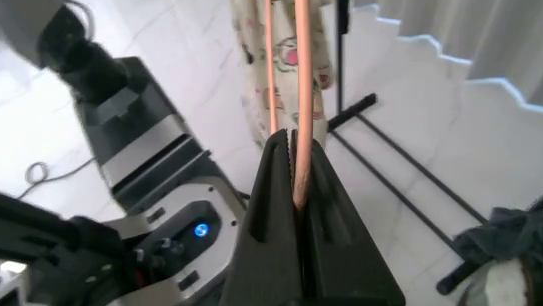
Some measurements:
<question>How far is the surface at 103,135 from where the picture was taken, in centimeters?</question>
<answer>Depth: 51.9cm.</answer>
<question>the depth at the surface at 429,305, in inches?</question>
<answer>38.6in.</answer>
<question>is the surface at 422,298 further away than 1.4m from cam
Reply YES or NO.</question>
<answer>NO</answer>
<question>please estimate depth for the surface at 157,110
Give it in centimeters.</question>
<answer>Its depth is about 51.6cm.</answer>
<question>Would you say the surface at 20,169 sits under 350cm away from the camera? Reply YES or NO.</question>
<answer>YES</answer>
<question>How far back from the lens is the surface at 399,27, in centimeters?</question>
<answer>163.2cm, roughly.</answer>
